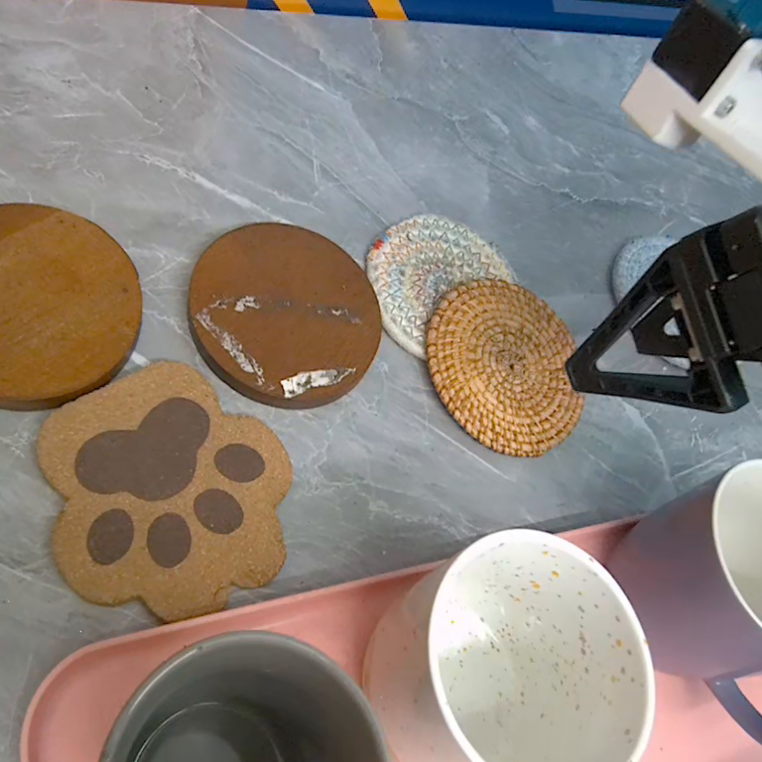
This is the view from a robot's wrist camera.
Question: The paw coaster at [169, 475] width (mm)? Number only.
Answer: 108

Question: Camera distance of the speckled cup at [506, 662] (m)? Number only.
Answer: 0.324

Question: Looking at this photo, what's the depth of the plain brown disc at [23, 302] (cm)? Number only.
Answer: 33.0

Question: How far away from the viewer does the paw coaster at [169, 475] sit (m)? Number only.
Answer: 0.323

